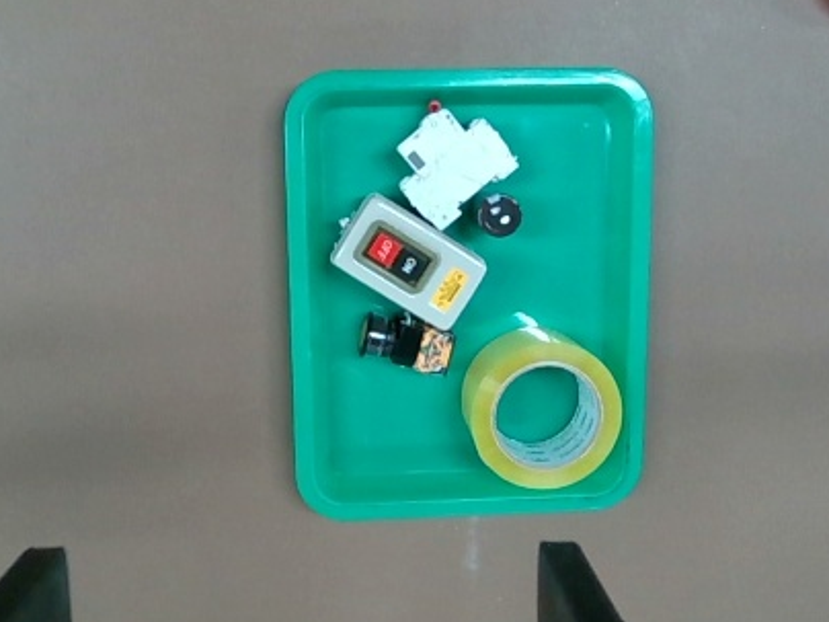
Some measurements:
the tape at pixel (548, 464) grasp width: 10.8 cm
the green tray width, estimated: 26.3 cm
